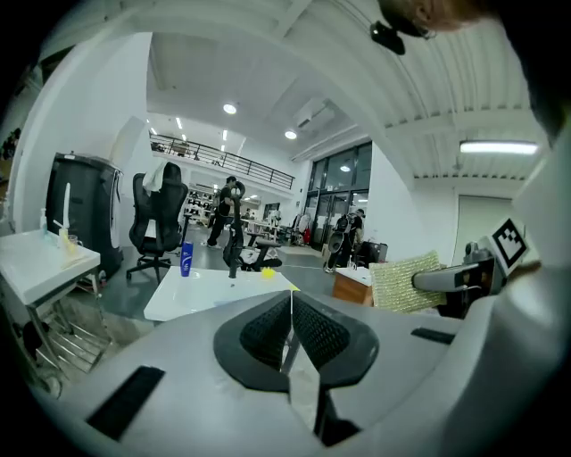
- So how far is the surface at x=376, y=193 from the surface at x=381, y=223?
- The real-world distance between the surface at x=376, y=193 and the surface at x=381, y=223 is approximately 0.94m.
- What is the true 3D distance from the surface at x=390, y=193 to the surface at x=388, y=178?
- Taking depth into account, the surface at x=390, y=193 and the surface at x=388, y=178 are 0.45m apart.
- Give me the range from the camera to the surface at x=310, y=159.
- Measured from the camera, the surface at x=310, y=159 is 6.48m away.
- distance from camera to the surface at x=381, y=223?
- The camera is separated from the surface at x=381, y=223 by 3.30m.
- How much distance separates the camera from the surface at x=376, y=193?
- Along the camera's viewing axis, the surface at x=376, y=193 is 3.52m out.
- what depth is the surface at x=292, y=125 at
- The surface at x=292, y=125 is at a depth of 4.88m.
